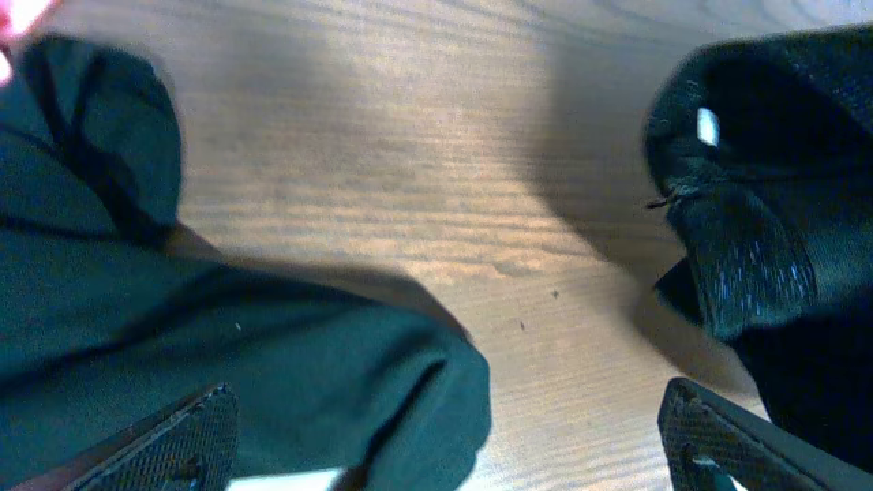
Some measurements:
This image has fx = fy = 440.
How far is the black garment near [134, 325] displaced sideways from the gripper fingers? 14.0 centimeters left.
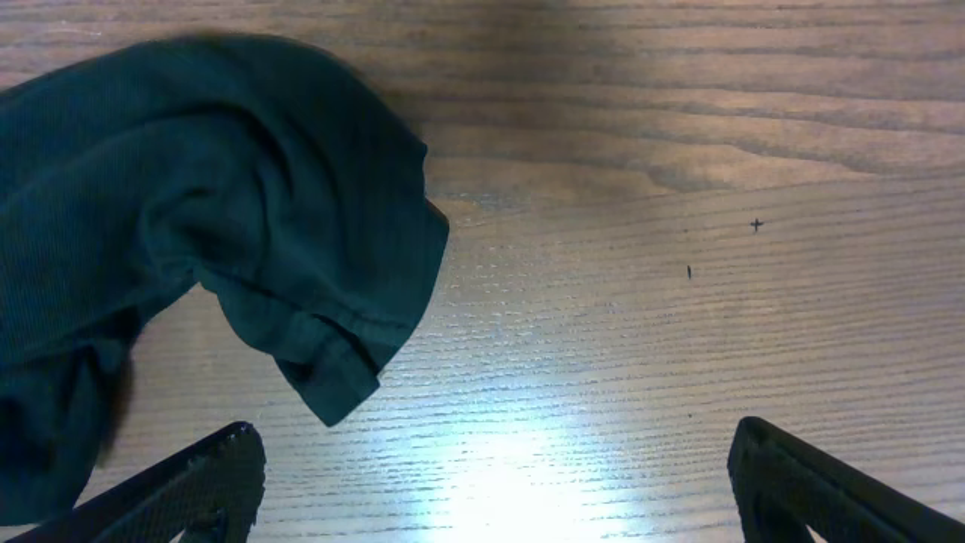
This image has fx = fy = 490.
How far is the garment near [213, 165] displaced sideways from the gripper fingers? 10.0 centimeters left.
